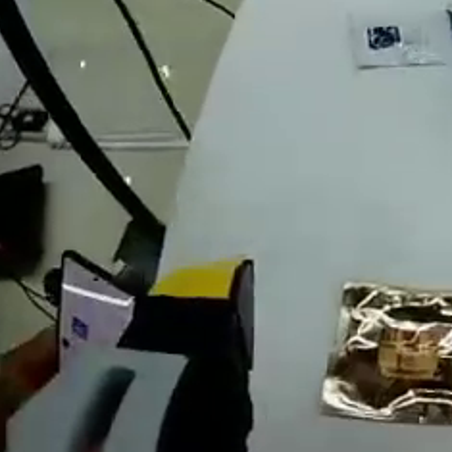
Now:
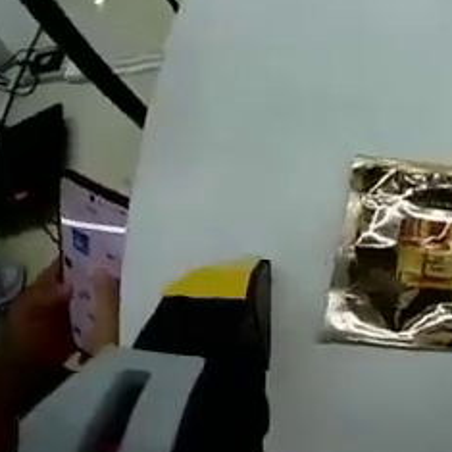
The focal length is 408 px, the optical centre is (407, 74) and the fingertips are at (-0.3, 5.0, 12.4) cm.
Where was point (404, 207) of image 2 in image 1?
[383, 319]
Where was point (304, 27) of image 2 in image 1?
[303, 171]
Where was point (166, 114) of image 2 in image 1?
[189, 232]
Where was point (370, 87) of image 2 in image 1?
[357, 225]
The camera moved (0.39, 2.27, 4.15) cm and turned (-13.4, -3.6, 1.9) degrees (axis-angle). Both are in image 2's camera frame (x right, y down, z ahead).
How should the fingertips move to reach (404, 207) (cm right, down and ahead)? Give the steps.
In image 1: (383, 319)
Lens distortion: too large to triangulate
Depth by eye ~ 12.3 cm
Right of the camera ~ -0.1 cm
Down from the camera ~ 4.2 cm
Offset = (right, down, depth) - fingertips = (-0.1, 4.2, 12.3) - (-0.3, 5.0, 12.4) = (0.2, -0.8, -0.1) cm
Between the fingers? yes
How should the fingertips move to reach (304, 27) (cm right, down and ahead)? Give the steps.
In image 1: (303, 171)
Lens distortion: too large to triangulate
Depth by eye ~ 16.6 cm
Right of the camera = (x - centre x) * depth / focal length = (304 - 407) * 16.6 / 408 = -4.2 cm
Down from the camera = (y - centre y) * depth / focal length = (27 - 74) * 16.6 / 408 = -1.9 cm
Offset = (right, down, depth) - fingertips = (-4.2, -1.9, 16.6) - (-0.3, 5.0, 12.4) = (-3.9, -6.9, 4.2) cm
Between the fingers? no
